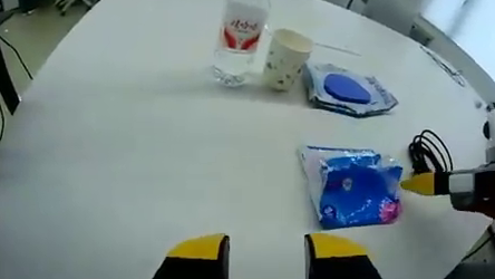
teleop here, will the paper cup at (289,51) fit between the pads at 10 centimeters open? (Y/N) Y.
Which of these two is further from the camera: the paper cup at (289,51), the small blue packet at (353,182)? The paper cup.
